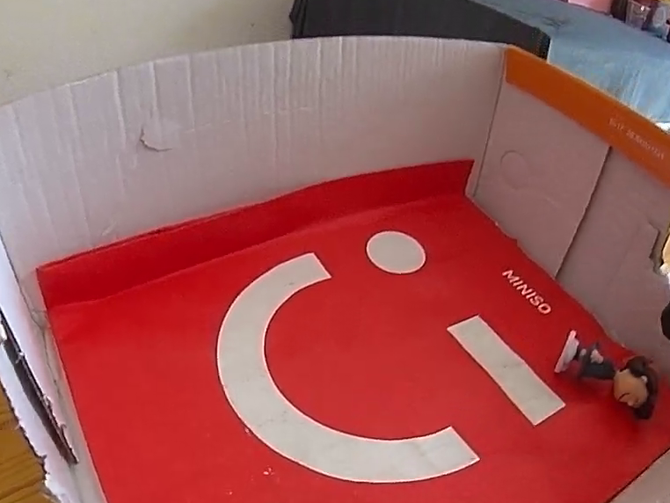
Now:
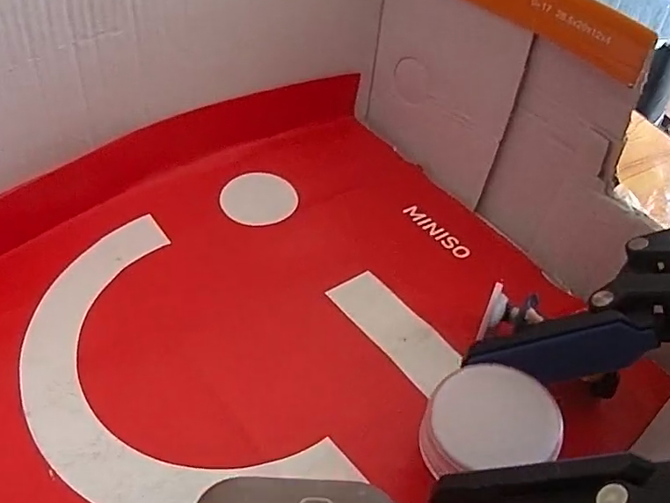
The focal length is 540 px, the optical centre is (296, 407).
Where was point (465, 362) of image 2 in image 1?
[546, 387]
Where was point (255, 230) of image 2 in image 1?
[394, 276]
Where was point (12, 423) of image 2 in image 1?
[211, 391]
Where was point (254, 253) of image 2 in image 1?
[394, 292]
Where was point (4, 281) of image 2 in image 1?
[197, 287]
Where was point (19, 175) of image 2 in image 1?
[218, 206]
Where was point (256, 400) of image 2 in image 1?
[400, 396]
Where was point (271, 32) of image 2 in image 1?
[413, 122]
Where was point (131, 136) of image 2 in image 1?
[304, 190]
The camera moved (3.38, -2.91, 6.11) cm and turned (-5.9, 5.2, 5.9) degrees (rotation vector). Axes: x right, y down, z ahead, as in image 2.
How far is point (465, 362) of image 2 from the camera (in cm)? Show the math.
Same point in image 1: (546, 387)
Lens distortion: too large to triangulate
Estimated depth ≈ 15.6 cm
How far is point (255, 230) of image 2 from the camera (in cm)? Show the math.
Same point in image 1: (394, 276)
Lens distortion: too large to triangulate
Estimated depth ≈ 20.6 cm
